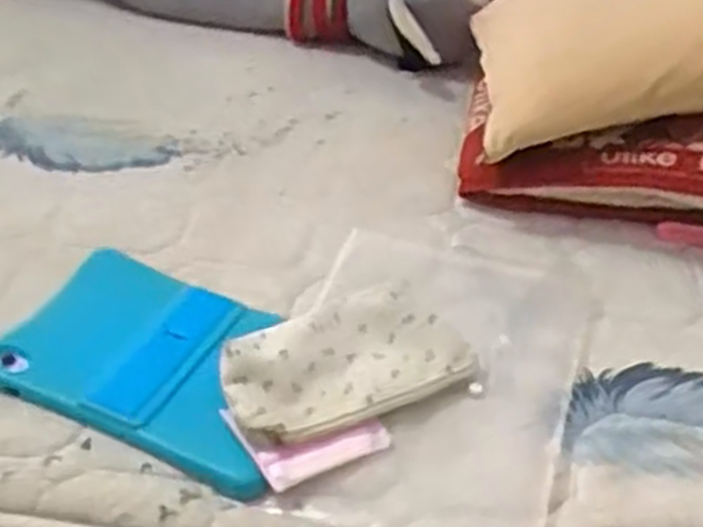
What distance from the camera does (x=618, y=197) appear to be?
966 millimetres

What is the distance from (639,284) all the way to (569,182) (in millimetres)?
132

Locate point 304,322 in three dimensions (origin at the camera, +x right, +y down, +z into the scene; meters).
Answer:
(-0.038, 0.048, 0.784)

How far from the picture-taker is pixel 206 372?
0.76m

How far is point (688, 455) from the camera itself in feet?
2.41

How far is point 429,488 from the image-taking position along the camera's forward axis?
0.70m

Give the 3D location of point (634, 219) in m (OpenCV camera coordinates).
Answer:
(0.290, -0.045, 0.975)

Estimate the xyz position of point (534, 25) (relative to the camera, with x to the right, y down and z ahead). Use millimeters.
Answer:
(238, -310, 1237)

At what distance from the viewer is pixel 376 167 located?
1071mm

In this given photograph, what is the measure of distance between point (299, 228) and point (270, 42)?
0.63m

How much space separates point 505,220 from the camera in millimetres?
1005

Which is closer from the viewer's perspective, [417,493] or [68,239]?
[417,493]

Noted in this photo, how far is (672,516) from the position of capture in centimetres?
68.7

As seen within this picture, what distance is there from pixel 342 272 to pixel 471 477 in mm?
241

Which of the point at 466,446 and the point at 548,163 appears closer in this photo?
the point at 466,446

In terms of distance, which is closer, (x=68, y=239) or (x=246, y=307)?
(x=246, y=307)

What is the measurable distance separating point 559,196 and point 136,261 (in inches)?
16.94

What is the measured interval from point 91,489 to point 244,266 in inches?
10.96

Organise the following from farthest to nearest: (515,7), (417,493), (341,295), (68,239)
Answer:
(515,7), (68,239), (341,295), (417,493)

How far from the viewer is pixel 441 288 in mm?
850

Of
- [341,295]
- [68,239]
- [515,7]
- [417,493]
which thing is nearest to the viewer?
[417,493]

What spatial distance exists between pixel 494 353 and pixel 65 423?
344mm

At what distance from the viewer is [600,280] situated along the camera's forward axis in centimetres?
89.6
